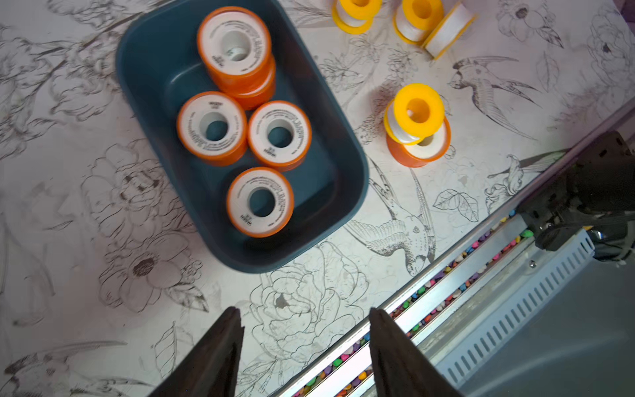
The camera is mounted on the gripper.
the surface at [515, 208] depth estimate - 0.302 m
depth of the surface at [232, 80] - 0.223 m
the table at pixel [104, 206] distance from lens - 0.243 m
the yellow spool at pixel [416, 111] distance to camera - 0.255 m
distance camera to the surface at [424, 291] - 0.278 m
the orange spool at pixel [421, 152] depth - 0.266 m
